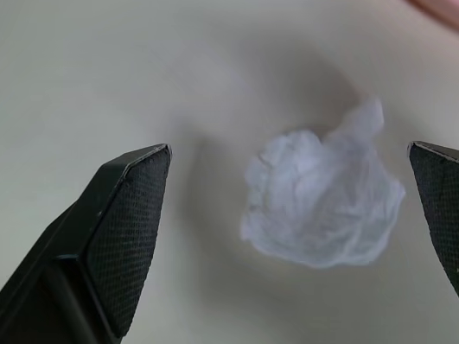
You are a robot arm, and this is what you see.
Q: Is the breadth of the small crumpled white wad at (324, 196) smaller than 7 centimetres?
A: yes
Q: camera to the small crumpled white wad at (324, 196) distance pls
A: 10.8 centimetres from the camera.
